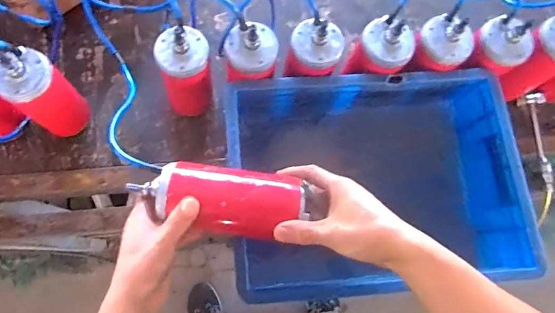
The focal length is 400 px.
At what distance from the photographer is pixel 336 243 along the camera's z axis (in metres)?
0.434

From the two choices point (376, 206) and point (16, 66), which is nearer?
point (376, 206)

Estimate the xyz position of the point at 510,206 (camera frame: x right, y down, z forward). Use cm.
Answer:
(31.5, 6.7, 57.4)

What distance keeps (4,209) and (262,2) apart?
2.160ft

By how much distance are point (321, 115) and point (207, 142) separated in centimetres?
20.0

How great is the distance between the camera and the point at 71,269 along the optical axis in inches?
53.21

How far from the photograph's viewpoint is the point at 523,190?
1.840 ft

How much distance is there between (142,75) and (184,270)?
841mm

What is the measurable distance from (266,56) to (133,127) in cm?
27.7

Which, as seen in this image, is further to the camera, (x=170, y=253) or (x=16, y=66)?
(x=16, y=66)

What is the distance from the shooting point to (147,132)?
0.675m

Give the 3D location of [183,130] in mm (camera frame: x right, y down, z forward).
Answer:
(-162, -44, 676)

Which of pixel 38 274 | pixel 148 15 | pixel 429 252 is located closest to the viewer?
pixel 429 252

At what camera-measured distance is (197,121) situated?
0.681 meters

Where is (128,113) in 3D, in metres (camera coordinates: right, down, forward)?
(-0.258, -0.075, 0.677)

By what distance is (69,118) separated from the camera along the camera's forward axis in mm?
610

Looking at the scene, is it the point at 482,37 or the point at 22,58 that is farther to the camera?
the point at 482,37

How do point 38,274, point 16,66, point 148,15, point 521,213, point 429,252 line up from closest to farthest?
point 429,252 < point 16,66 < point 521,213 < point 148,15 < point 38,274

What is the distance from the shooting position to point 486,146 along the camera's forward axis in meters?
0.618

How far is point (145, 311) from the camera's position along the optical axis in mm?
419

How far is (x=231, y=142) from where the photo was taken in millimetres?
544

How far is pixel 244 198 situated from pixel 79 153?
14.25 inches

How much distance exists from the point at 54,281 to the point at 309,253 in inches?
46.02
